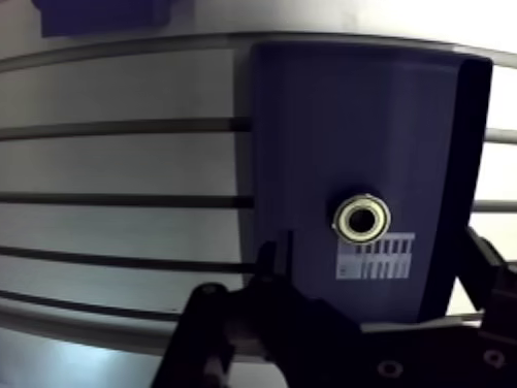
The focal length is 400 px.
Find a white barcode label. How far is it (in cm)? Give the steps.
Position in the image: (377, 260)
Endpoints: (337, 256), (411, 256)
Apparent size = 411 - 337 = 74 px
Real size ~ 5.0 cm
Depth = focal length * real size / apparent size = 400 * 5.0 / 74 = 27.0 cm
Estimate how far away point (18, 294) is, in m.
0.284
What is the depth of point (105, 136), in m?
0.228
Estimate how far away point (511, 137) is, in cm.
23.6
